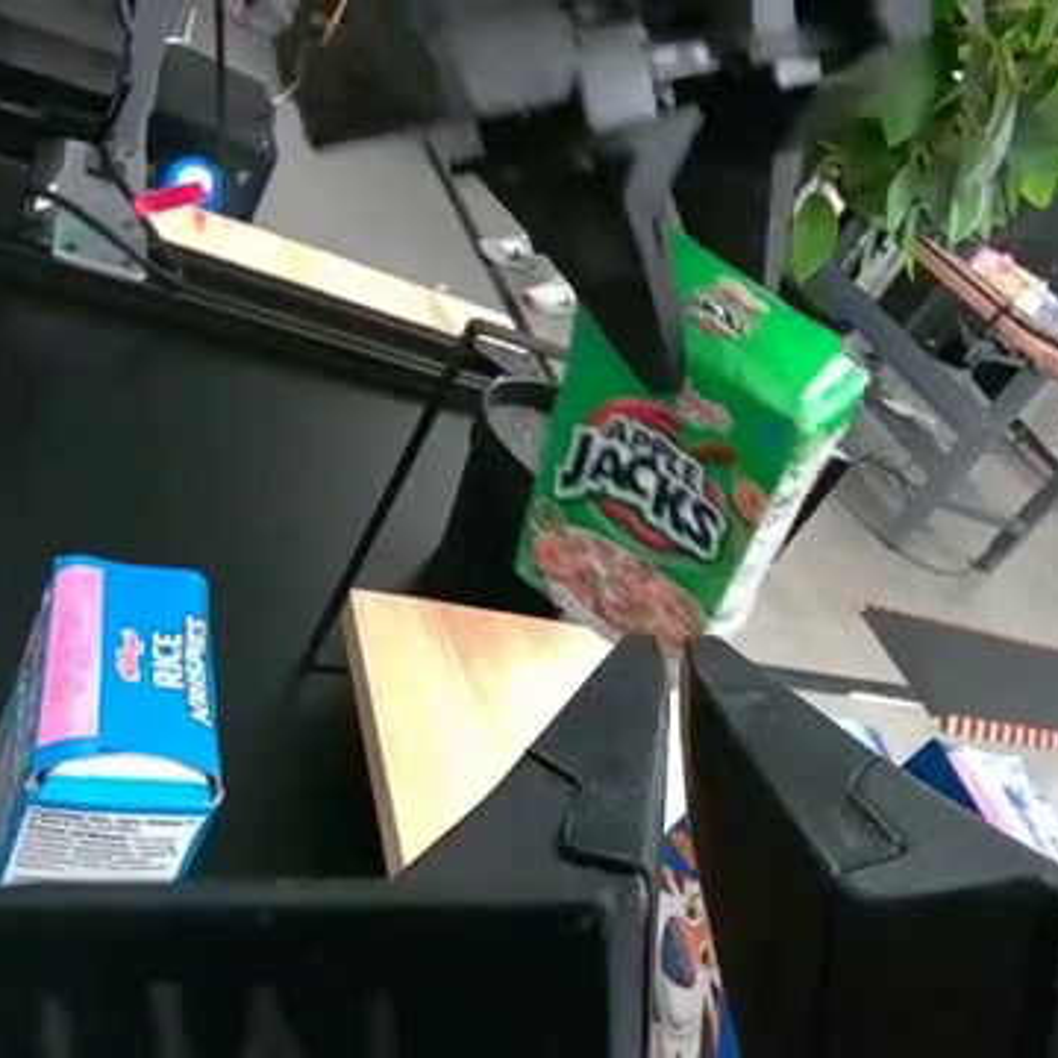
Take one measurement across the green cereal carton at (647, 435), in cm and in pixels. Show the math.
Actual span ~ 7.6 cm
Edge pixels: (563, 390), (792, 515)
Span in the image = sqrt((792 - 563)**2 + (515 - 390)**2) = 261 px
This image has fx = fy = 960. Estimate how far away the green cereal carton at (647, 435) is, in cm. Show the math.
Depth = focal length * actual span / span in the image = 960 * 7.6 / 261 = 28.0 cm
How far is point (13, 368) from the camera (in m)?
0.48
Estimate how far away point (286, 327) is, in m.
0.64
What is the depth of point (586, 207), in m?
0.23
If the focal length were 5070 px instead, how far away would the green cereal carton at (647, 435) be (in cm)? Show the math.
Depth = focal length * actual span / span in the image = 5070 * 7.6 / 261 = 147.6 cm
